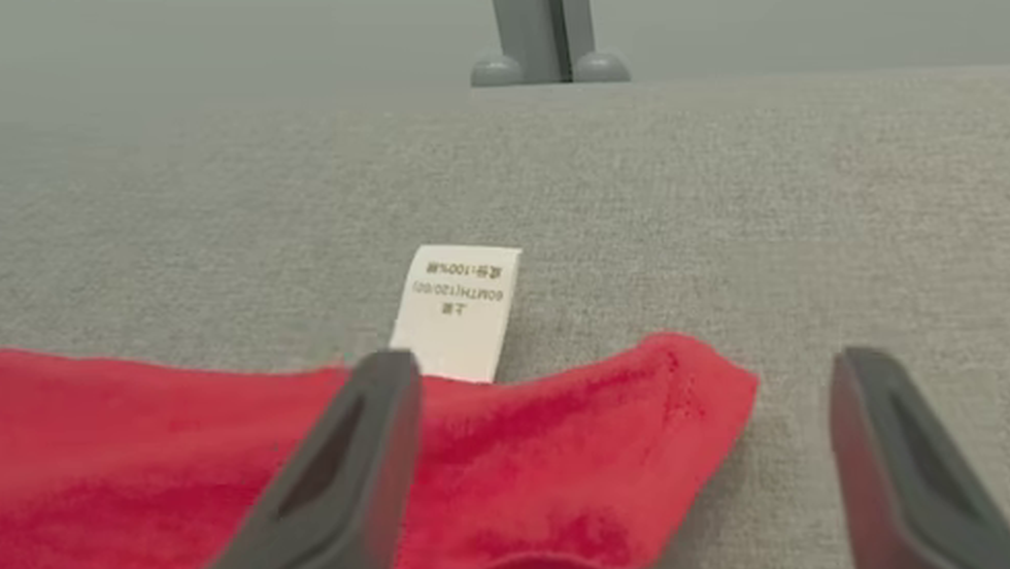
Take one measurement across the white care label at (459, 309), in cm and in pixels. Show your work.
Real span: about 2.5 cm
Endpoints: (402, 297), (507, 320)
Span in pixels = sqrt((507 - 402)^2 + (320 - 297)^2) = 107 px
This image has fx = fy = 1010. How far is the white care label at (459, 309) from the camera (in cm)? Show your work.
Depth = focal length * real span / span in pixels = 1010 * 2.5 / 107 = 23.6 cm
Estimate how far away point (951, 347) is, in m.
0.226
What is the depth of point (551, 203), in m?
0.293
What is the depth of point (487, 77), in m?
0.726
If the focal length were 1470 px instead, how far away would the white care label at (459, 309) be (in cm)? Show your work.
Depth = focal length * real span / span in pixels = 1470 * 2.5 / 107 = 34.3 cm
